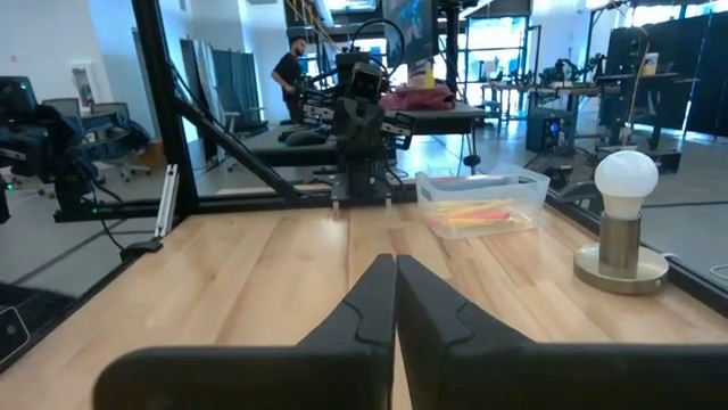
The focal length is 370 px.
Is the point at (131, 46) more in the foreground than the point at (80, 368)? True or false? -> false
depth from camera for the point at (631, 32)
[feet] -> I'd estimate 12.1ft.
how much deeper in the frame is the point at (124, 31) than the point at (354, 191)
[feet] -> That's about 11.5ft.
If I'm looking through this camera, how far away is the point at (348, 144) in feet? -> Depth: 2.4ft.
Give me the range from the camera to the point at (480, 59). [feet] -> Depth: 14.4ft.
